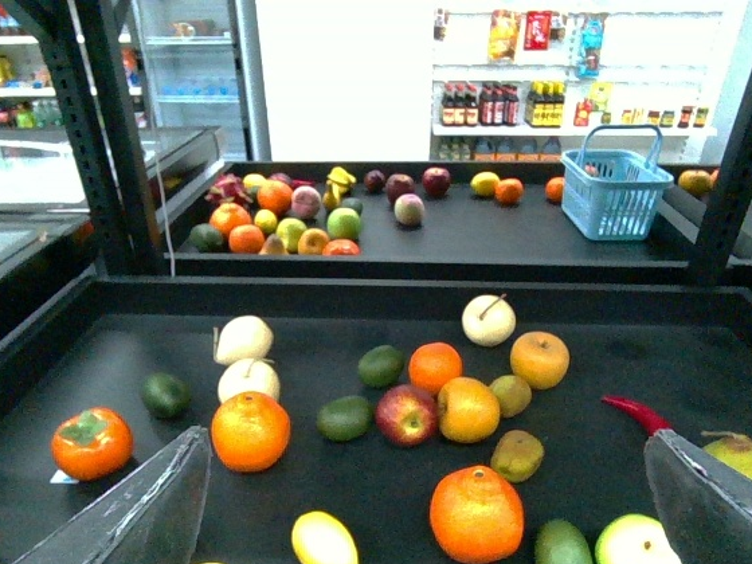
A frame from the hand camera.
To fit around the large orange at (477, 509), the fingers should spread 0.094 metres.
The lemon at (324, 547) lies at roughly 0.534 metres from the camera.
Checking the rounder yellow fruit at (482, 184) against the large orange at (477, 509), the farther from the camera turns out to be the rounder yellow fruit.
